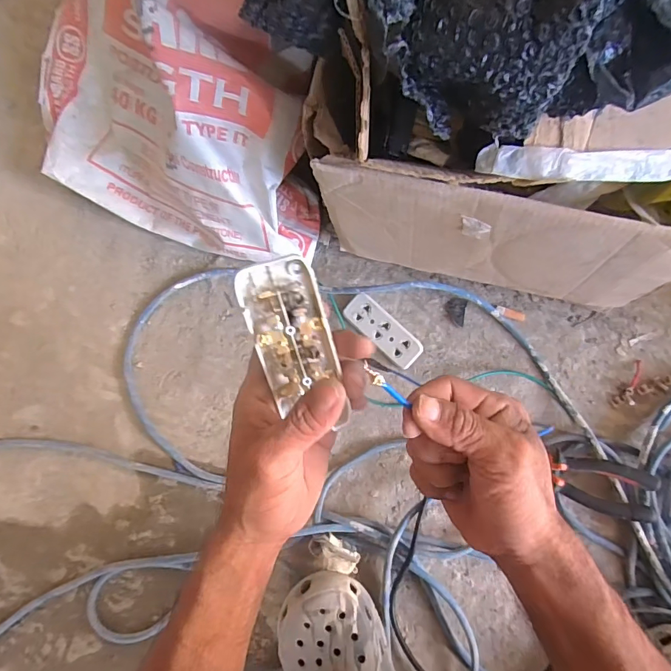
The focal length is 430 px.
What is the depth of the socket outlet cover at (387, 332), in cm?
55.3
